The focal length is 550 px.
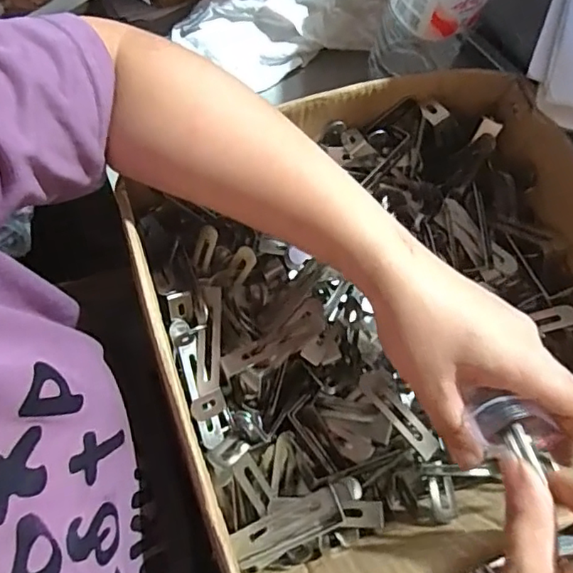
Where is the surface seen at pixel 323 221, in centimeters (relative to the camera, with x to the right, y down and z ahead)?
(1.8, -3.7, 29.1)

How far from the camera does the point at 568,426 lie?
30.3 cm

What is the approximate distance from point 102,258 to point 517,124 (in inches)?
26.82

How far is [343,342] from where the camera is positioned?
40.4cm

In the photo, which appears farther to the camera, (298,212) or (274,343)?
(274,343)

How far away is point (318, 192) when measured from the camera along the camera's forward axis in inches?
11.49

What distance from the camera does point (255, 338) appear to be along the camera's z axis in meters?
0.375

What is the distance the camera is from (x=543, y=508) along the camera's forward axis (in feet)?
0.905

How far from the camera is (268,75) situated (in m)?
0.504

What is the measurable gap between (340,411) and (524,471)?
0.139m

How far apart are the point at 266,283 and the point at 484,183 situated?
20.1 cm

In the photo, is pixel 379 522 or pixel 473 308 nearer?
pixel 473 308

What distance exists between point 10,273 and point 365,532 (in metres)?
0.270

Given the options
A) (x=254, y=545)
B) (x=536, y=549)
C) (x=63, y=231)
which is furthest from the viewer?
(x=63, y=231)

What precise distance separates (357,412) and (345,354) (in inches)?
1.54

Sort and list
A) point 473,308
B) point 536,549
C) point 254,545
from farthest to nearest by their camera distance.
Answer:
1. point 254,545
2. point 473,308
3. point 536,549

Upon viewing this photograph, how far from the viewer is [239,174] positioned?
0.970 feet

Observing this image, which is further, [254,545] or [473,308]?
[254,545]

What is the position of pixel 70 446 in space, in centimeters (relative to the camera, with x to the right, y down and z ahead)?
(-11.3, 7.9, 29.3)

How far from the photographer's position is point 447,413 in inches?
11.91

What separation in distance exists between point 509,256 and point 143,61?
0.313 metres

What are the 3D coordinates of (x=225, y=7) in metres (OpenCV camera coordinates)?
(-0.062, -0.280, 0.504)

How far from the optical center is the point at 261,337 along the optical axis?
374 millimetres
